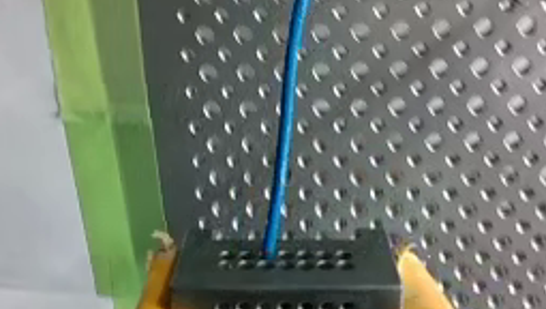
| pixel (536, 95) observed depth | 0.331 m |
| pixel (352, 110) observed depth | 0.345 m |
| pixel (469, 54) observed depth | 0.327 m |
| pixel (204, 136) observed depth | 0.358 m |
